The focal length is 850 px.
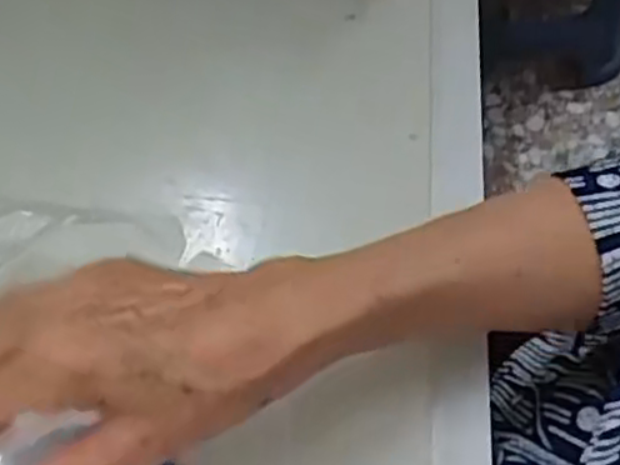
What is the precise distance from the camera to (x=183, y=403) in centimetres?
27.6

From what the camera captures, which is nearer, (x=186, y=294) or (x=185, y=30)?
(x=186, y=294)

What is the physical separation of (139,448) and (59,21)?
32.1 cm

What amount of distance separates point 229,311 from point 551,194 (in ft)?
0.471

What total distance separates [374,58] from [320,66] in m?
0.031

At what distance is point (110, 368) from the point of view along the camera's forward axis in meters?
0.278

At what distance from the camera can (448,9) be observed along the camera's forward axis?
1.414ft

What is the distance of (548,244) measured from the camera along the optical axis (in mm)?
324

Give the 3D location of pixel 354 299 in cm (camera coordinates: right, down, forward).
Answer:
(1.6, 2.3, 29.9)

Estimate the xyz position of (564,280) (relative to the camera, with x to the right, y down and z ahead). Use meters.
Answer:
(0.098, 0.018, 0.328)

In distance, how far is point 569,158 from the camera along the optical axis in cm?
115.3

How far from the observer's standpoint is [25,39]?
522mm

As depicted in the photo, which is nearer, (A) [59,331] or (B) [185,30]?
(A) [59,331]

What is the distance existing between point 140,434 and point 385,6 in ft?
0.855

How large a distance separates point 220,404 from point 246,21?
26.4 cm

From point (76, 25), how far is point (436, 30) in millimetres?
227

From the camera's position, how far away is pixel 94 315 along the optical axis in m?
0.286

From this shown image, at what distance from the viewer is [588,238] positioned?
0.326 meters

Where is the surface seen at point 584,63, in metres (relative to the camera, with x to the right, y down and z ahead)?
(0.395, -0.244, 1.200)

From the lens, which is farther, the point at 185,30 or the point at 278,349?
the point at 185,30

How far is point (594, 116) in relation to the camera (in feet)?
3.801
